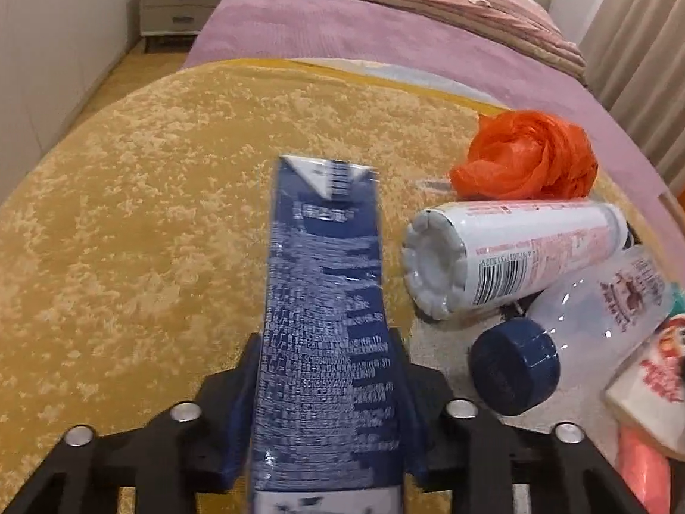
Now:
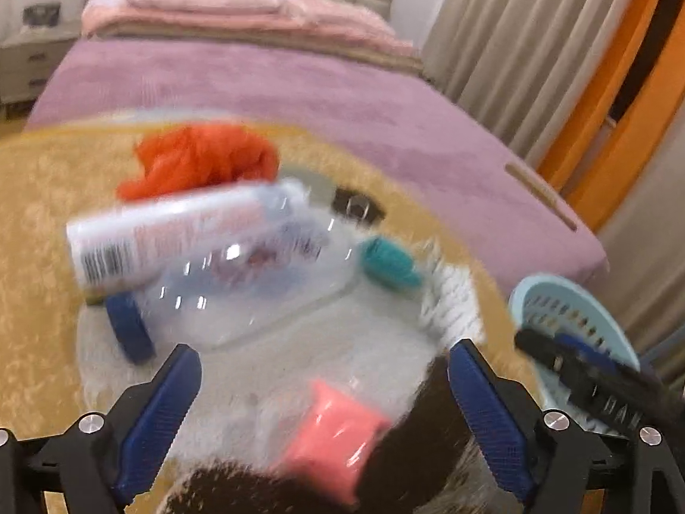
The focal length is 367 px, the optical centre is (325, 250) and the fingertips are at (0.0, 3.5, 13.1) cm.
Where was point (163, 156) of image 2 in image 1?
[520, 146]
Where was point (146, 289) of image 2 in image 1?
[527, 315]
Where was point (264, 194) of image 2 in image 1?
[609, 216]
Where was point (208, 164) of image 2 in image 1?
[560, 168]
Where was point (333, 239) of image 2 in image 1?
[664, 283]
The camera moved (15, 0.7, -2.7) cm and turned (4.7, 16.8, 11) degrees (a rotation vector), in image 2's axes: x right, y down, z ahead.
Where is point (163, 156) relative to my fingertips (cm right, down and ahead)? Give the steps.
In image 1: (520, 146)
Lens distortion: too large to triangulate
Estimated depth ≈ 22.8 cm
Right of the camera ≈ -11.1 cm
Down from the camera ≈ -6.4 cm
From the fingertips = (right, down, depth) - fingertips = (-11.1, -6.4, 22.8) - (0.0, 3.5, 13.1) = (-11.1, -9.9, 9.7) cm
Between the fingers? no
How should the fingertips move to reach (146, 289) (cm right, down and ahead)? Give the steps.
In image 1: (527, 315)
Lens distortion: too large to triangulate
Estimated depth ≈ 18.0 cm
Right of the camera ≈ -9.6 cm
Down from the camera ≈ 2.1 cm
From the fingertips = (right, down, depth) - fingertips = (-9.6, 2.1, 18.0) - (0.0, 3.5, 13.1) = (-9.6, -1.4, 4.9) cm
Between the fingers? no
